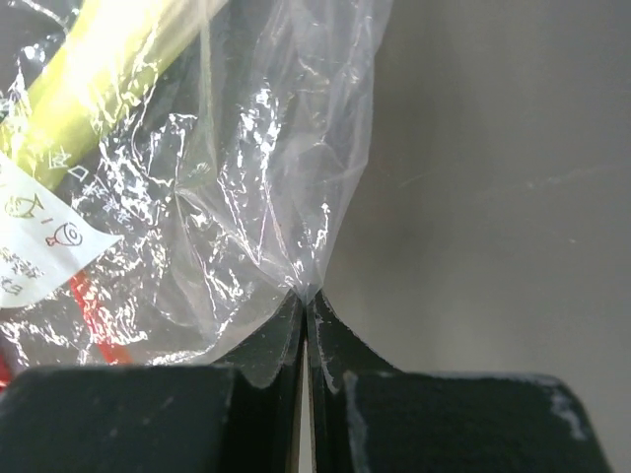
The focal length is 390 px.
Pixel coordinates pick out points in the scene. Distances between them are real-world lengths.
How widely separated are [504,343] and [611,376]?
0.040m

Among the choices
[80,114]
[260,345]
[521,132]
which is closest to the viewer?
[260,345]

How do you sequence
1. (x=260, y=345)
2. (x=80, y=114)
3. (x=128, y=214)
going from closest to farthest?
(x=260, y=345) → (x=80, y=114) → (x=128, y=214)

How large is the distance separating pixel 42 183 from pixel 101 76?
0.202 ft

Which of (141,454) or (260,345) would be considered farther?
(260,345)

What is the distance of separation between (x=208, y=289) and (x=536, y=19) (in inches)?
7.05

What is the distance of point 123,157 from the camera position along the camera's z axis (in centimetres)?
18.4

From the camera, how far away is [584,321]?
0.152m

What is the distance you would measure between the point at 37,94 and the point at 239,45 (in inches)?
3.69

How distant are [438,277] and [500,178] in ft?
0.159

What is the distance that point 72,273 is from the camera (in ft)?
0.652

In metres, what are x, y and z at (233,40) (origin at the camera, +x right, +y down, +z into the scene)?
(-0.036, -0.087, 0.167)

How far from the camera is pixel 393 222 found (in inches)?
6.76

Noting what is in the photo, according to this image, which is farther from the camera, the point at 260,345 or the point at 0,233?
the point at 0,233

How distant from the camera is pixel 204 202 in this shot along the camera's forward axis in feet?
0.607

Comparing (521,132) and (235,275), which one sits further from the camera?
(235,275)

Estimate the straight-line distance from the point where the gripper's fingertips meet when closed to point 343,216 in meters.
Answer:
0.047

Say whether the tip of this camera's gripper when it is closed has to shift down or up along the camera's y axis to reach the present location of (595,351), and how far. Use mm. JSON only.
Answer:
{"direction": "down", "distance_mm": 24}

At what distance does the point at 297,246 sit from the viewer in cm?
18.1

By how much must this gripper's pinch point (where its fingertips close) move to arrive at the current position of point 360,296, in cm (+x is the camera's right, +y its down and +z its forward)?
(2.5, 0.7, 3.7)

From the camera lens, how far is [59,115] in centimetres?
17.0

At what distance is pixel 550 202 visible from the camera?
14.7cm

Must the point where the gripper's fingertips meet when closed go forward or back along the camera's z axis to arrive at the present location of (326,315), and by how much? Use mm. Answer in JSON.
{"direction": "back", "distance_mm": 41}

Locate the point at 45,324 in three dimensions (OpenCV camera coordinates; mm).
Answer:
(-150, 47, 212)

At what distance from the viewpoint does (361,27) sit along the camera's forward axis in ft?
0.515

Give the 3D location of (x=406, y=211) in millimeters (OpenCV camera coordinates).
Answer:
(40, -12, 168)

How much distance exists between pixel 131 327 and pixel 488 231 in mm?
186
